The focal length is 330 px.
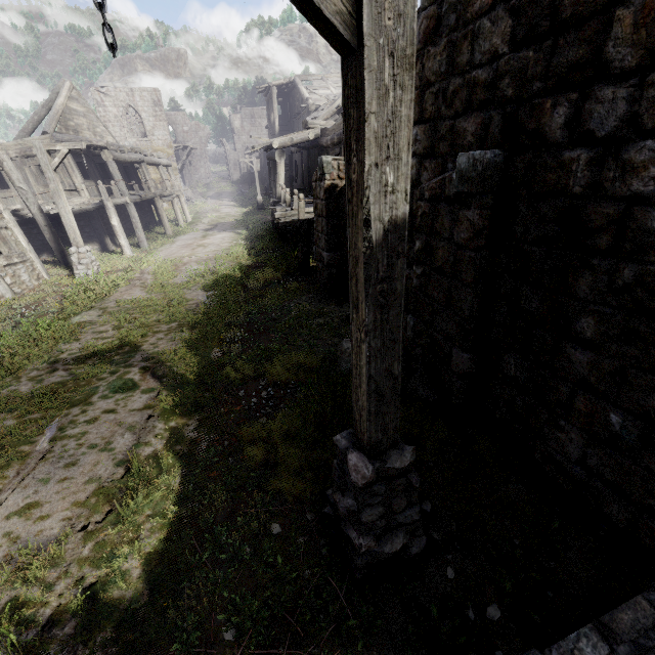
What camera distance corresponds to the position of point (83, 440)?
455 cm

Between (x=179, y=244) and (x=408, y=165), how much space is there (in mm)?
18528

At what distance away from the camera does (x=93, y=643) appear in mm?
2580

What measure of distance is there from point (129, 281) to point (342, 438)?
37.6ft

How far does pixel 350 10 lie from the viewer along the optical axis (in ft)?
5.02

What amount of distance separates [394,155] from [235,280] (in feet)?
32.7

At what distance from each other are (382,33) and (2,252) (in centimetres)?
1587

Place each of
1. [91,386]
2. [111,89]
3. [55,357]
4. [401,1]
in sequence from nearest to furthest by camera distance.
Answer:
[401,1] → [91,386] → [55,357] → [111,89]

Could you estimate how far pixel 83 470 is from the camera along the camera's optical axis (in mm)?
4078

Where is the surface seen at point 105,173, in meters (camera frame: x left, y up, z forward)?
(14.00, 9.73, 20.69)

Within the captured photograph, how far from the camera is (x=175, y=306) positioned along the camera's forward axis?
28.9 ft

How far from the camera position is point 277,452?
4.29 meters

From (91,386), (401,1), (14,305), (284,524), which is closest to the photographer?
(401,1)

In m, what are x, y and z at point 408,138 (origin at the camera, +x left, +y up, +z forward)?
(-0.44, 1.03, 1.78)

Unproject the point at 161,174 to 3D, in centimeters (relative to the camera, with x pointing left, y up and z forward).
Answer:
(1281, 1178, 2522)

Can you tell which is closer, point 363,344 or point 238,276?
point 363,344

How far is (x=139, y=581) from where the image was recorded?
298 cm

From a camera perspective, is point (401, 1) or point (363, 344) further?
point (363, 344)

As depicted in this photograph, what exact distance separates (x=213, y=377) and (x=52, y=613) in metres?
3.54

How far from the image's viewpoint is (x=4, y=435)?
4711 millimetres

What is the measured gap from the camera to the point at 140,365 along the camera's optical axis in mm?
6277

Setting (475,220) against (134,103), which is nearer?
(475,220)

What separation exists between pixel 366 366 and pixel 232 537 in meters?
2.44
